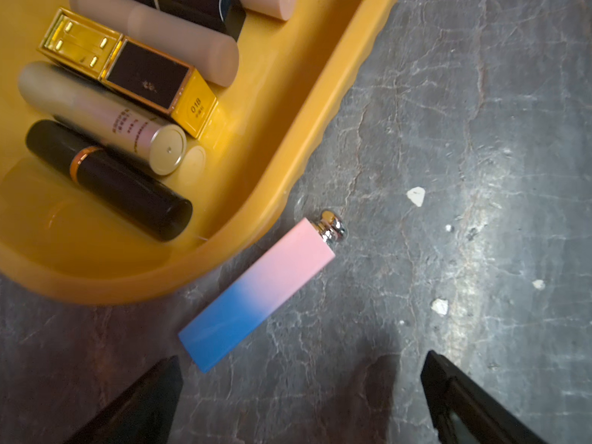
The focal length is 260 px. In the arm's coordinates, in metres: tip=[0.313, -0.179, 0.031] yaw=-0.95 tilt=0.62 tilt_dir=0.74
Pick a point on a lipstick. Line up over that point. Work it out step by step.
Lipstick: pixel (256, 292)
Going straight down, the gripper lands at: (306, 349)
Gap right in the picture ≈ -0.018 m
Gap up in the picture ≈ 0.026 m
Picture right, in the arm's axes = (cos(yaw), sin(yaw)) = (cos(-0.95), sin(-0.95)) = (0.582, -0.813)
Picture up, in the arm's axes = (-sin(yaw), cos(yaw)) = (0.813, 0.582)
Move = gap right × picture right + gap up × picture up = -0.018 × (0.582, -0.813) + 0.026 × (0.813, 0.582) = (0.011, 0.030) m
New position = tip + move = (0.313, -0.179) + (0.011, 0.030) = (0.324, -0.149) m
Distance to move = √(0.011² + 0.030²) = 0.032 m
Lined up before moving (within 0.02 m)? 0.032 ≥ 0.02, so no
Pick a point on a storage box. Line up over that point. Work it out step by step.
Storage box: pixel (315, 118)
Going straight down, the gripper lands at: (306, 349)
Gap right in the picture ≈ 0.007 m
Gap up in the picture ≈ 0.069 m
Picture right, in the arm's axes = (cos(yaw), sin(yaw)) = (cos(-0.95), sin(-0.95)) = (0.582, -0.813)
Picture up, in the arm's axes = (-sin(yaw), cos(yaw)) = (0.813, 0.582)
Move = gap right × picture right + gap up × picture up = 0.007 × (0.582, -0.813) + 0.069 × (0.813, 0.582) = (0.060, 0.034) m
New position = tip + move = (0.313, -0.179) + (0.060, 0.034) = (0.373, -0.145) m
Distance to move = √(0.060² + 0.034²) = 0.069 m
Lined up before moving (within 0.02 m)? 0.069 ≥ 0.02, so no
